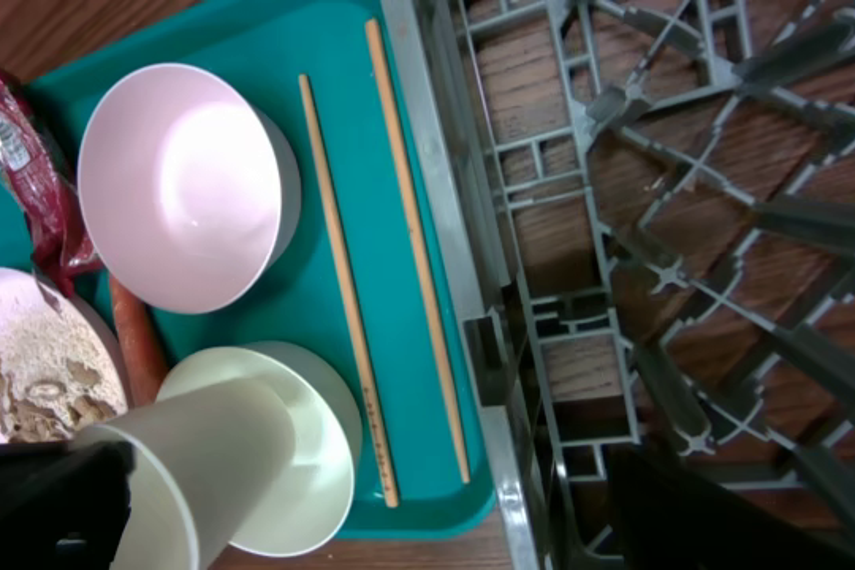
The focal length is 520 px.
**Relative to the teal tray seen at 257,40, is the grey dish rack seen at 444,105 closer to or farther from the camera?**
closer

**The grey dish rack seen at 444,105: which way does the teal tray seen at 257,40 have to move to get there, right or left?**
right

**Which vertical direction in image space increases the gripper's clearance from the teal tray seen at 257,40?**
down

